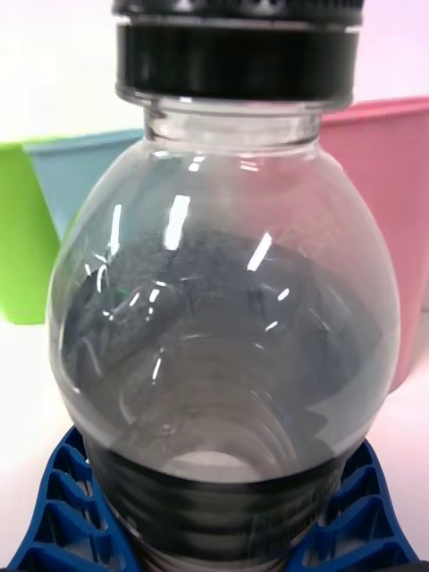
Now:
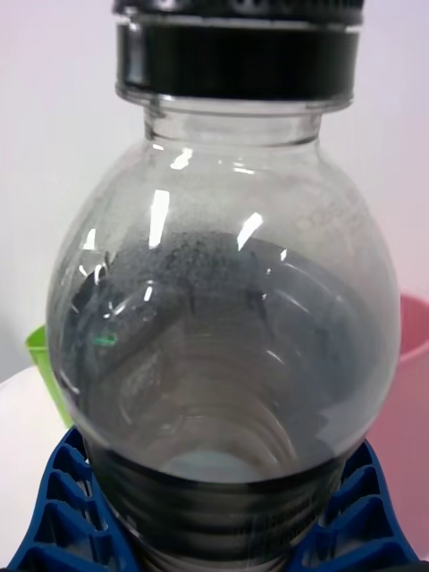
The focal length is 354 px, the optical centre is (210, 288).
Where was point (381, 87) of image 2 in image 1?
out of view
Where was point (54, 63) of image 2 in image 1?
out of view
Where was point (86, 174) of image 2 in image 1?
out of view
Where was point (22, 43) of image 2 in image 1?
out of view
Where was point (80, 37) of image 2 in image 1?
out of view
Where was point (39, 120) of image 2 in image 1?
out of view
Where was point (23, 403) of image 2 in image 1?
out of view
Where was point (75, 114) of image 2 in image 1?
out of view
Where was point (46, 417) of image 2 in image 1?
out of view
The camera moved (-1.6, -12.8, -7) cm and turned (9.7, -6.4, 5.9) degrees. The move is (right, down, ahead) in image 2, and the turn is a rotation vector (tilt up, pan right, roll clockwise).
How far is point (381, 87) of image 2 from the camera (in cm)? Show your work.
Same point in image 1: out of view, so can't triangulate
Estimated depth ≈ 37.5 cm
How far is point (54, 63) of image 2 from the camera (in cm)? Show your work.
Same point in image 1: out of view, so can't triangulate
Estimated depth ≈ 51.4 cm
